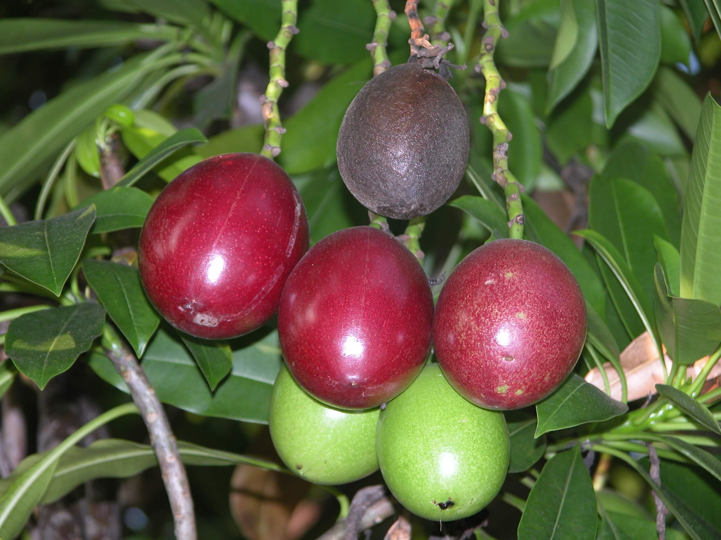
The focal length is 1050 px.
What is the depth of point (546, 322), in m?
0.444
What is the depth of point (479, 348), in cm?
44.5
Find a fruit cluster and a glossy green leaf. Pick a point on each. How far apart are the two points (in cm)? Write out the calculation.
Fruit cluster: pixel (370, 305), depth ≈ 45.0 cm
Glossy green leaf: pixel (194, 384), depth ≈ 58.9 cm
Difference in the image plane ≈ 10.9 cm
Depth difference = 58.9 - 45.0 = 13.9 cm
Total distance = √(difference in the image plane² + depth difference²) = √(10.9² + 13.9²) = 17.7 cm
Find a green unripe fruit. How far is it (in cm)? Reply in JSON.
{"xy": [440, 450], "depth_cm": 47.0}
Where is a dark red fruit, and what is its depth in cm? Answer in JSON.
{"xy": [222, 245], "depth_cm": 46.5}
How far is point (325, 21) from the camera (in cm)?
75.6
